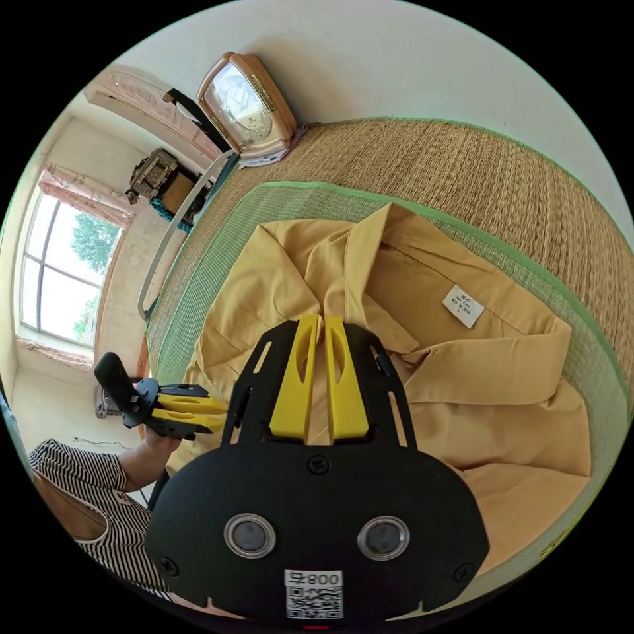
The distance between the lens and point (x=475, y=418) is 0.099 meters.
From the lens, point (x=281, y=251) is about 0.224 meters away.
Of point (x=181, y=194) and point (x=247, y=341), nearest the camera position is point (x=247, y=341).
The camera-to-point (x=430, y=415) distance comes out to 0.119 meters.
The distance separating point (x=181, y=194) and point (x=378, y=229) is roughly 1.992 meters.
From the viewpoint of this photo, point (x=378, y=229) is 0.134 meters away.
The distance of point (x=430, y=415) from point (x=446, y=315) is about 0.079 meters.
